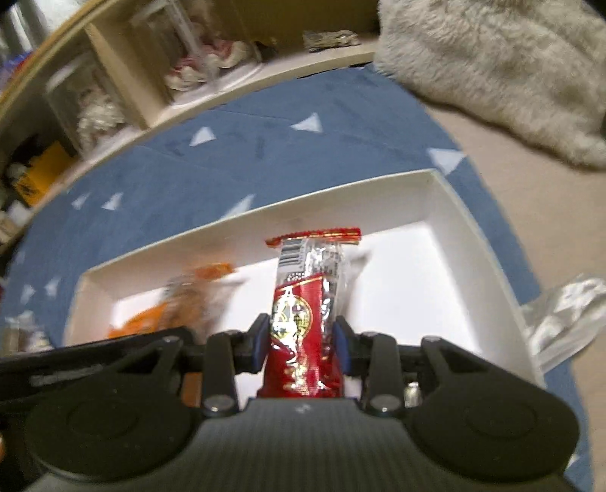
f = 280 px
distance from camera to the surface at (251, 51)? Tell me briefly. It's about 43.1 cm away.
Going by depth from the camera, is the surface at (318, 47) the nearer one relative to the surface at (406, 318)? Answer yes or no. no
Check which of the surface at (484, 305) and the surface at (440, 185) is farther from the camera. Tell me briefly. The surface at (440, 185) is farther.
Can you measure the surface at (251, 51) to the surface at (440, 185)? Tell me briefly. Just about 47.4 cm.
